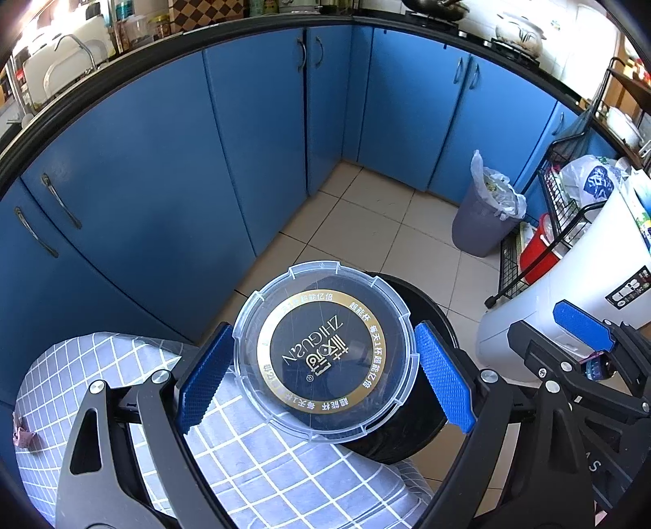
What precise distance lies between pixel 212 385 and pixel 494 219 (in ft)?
3.212

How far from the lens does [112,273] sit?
0.341 metres

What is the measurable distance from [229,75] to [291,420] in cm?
57.1

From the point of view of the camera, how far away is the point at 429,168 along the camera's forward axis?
101.8 centimetres

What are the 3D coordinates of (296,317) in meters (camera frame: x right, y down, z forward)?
(-0.012, 0.024, 0.107)

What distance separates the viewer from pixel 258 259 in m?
0.925

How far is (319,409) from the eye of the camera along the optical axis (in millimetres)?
93

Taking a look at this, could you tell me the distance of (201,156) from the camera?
445mm

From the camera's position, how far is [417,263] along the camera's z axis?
949 millimetres

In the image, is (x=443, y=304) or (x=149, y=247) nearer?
(x=149, y=247)

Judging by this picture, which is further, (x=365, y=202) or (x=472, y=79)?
(x=365, y=202)

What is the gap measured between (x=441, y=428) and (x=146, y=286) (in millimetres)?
572

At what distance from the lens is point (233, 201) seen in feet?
2.025

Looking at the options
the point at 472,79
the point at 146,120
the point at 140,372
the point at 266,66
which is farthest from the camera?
the point at 472,79

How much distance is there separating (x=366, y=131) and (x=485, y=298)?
89.6 cm

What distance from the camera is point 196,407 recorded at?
6.5 centimetres

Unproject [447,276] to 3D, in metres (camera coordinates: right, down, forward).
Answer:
(0.493, 0.055, 0.922)

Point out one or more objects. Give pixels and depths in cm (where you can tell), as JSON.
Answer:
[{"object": "grey-checked cloth", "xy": [265, 460], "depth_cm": 13.0}, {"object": "clear round plastic lid", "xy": [325, 309]}, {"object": "black bin", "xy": [411, 431]}]
